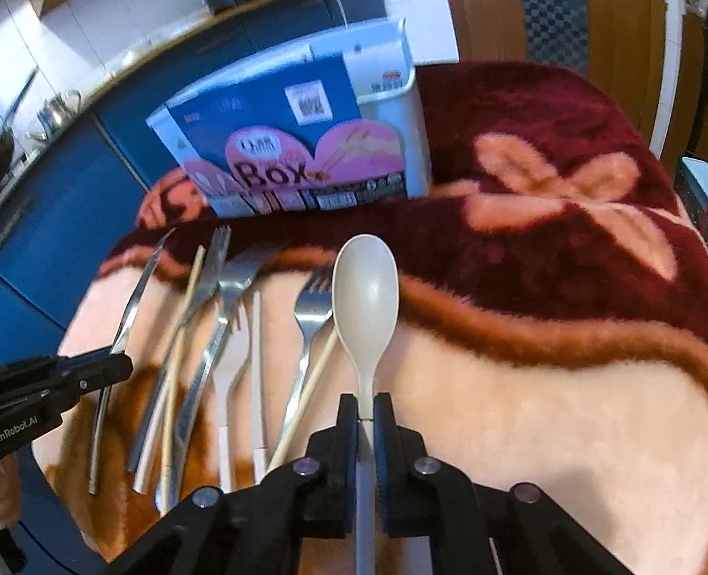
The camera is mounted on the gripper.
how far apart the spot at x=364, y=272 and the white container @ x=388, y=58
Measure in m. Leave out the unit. 0.149
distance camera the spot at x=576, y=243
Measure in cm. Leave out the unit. 14.8
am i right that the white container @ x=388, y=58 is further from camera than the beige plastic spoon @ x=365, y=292 Yes
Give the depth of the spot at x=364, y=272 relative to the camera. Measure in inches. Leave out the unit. 6.2
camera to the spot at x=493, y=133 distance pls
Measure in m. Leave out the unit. 0.228
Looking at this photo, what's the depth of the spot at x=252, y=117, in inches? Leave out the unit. 6.4
